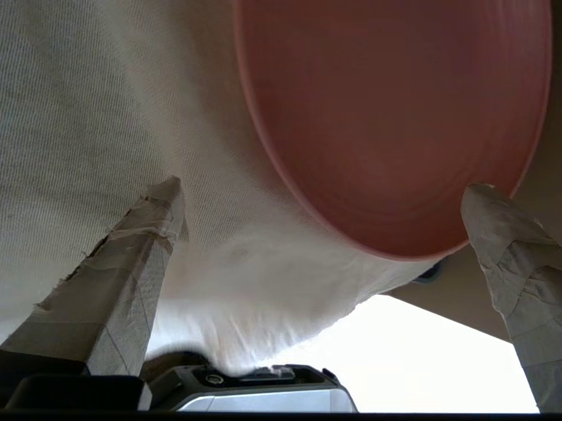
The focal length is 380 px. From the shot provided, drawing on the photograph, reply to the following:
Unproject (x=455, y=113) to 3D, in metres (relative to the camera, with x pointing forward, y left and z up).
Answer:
(0.227, -0.106, 0.059)

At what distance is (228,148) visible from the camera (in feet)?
0.49

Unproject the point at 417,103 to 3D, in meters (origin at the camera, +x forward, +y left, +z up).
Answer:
(0.212, -0.077, 0.061)

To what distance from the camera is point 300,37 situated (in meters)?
0.16

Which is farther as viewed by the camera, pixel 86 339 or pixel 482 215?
pixel 482 215

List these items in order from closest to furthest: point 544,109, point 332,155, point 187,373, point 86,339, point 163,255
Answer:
point 86,339, point 163,255, point 332,155, point 544,109, point 187,373

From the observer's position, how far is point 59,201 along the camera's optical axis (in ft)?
0.47

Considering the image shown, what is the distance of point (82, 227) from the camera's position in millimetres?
151

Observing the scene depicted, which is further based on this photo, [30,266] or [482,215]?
[30,266]

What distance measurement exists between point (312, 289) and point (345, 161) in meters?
0.08

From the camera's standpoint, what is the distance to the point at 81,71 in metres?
0.13

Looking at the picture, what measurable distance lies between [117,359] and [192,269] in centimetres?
9.5

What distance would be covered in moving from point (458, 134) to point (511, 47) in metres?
0.06

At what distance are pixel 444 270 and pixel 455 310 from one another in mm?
31

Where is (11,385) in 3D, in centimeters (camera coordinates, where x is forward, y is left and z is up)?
(6.6, 4.6, -3.0)

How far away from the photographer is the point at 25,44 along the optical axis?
125 mm

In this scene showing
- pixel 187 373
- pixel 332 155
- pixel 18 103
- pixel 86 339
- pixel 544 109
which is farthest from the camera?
pixel 187 373

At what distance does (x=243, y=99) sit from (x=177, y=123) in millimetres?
26

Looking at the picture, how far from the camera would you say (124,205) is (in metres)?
0.15

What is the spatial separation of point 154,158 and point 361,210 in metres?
0.10

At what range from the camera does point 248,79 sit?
0.13 m

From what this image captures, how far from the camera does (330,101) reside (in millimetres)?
181

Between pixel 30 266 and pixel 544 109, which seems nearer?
pixel 30 266
